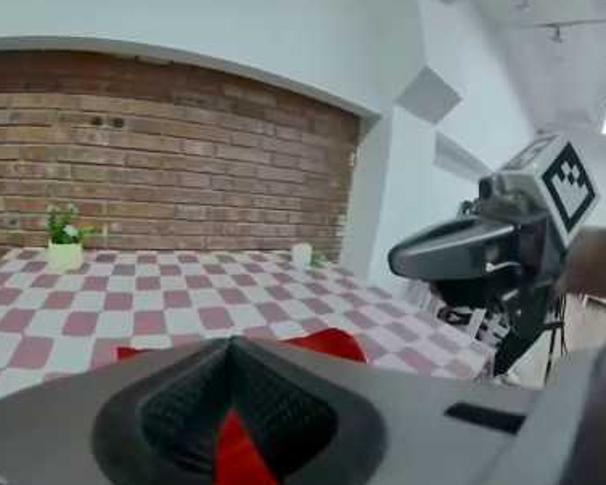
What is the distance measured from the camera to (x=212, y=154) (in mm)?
792

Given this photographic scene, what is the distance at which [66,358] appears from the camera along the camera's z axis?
0.242 meters

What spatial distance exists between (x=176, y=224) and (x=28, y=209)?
0.527m

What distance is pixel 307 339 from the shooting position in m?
0.448

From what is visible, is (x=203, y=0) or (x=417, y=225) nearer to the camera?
(x=203, y=0)

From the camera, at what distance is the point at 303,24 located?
718mm

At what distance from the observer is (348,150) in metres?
1.176

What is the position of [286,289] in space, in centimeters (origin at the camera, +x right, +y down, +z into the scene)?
(-4.4, 13.9, 71.5)

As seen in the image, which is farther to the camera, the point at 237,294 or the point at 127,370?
the point at 237,294

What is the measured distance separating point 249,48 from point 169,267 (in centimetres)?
75.9

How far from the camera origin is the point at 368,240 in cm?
118.7

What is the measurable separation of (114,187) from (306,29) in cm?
90.6

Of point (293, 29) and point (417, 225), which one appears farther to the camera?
point (417, 225)

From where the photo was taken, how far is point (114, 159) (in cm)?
59.0

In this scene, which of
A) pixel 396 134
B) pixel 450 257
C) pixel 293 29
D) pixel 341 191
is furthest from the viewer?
pixel 341 191

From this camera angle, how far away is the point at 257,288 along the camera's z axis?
26.79 inches

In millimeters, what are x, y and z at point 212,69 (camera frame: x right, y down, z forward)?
(-286, -622, 697)

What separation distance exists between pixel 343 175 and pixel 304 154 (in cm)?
25.8

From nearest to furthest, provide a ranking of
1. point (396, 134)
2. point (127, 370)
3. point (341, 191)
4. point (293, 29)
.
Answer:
point (127, 370)
point (293, 29)
point (396, 134)
point (341, 191)

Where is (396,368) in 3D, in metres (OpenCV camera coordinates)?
(0.191, 0.244, 0.464)

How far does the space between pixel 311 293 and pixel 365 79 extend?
922 mm

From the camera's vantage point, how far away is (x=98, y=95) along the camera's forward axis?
495 millimetres

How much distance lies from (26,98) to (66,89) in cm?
14.3
